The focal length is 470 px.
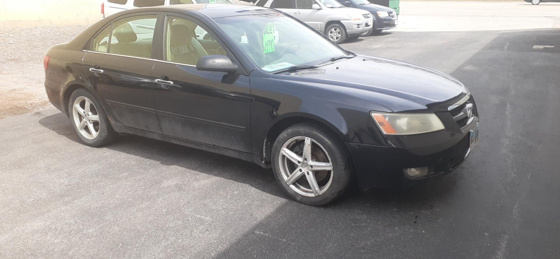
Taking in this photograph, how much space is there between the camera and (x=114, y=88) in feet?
16.3

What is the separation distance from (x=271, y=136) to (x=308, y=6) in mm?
12094

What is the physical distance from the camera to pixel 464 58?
36.1 ft

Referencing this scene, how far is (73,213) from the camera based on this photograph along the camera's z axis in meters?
3.86

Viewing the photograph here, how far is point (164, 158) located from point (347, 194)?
2126 millimetres

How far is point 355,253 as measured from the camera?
3125mm

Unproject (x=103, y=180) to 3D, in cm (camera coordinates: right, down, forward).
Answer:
(-168, 49, 452)

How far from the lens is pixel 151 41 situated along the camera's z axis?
4.74 meters

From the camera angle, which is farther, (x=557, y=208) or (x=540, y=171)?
(x=540, y=171)

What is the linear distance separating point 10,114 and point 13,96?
114cm

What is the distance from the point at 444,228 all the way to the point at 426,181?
378 mm

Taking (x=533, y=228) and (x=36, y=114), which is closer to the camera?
(x=533, y=228)

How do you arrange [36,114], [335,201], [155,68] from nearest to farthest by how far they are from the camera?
[335,201]
[155,68]
[36,114]

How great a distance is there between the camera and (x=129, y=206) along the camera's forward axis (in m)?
3.95

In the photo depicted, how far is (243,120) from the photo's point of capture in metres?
4.09

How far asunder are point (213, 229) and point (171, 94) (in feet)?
5.02

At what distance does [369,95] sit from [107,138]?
3.23 metres

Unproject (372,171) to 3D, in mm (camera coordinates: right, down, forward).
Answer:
(692, 316, 3537)

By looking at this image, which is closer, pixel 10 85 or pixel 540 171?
pixel 540 171

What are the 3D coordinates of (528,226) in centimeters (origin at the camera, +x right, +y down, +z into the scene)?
(177, 69, 336)

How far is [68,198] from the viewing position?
4.14 metres

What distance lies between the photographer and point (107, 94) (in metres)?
5.05

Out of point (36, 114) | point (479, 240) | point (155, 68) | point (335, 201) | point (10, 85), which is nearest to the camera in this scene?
point (479, 240)
